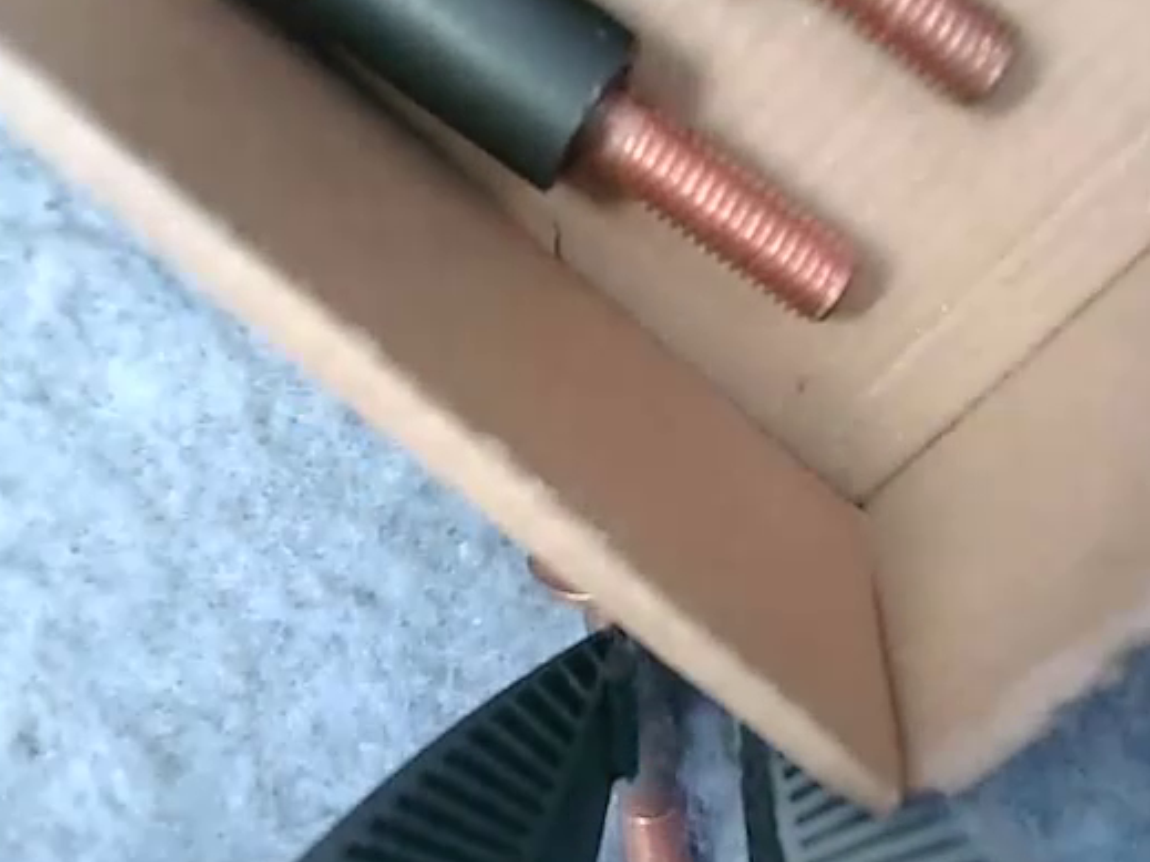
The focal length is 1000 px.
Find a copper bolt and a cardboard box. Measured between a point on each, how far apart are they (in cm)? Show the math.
Copper bolt: pixel (747, 224), depth ≈ 10.0 cm
Cardboard box: pixel (894, 524), depth ≈ 11.4 cm
Difference in the image plane ≈ 3.5 cm
Depth difference = 11.4 − 10.0 = 1.4 cm
Distance = √(difference in the image plane² + depth difference²) = √(3.5² + 1.4²) = 3.8 cm
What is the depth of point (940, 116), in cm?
10.6
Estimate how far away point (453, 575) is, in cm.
13.3
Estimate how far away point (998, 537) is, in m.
0.096
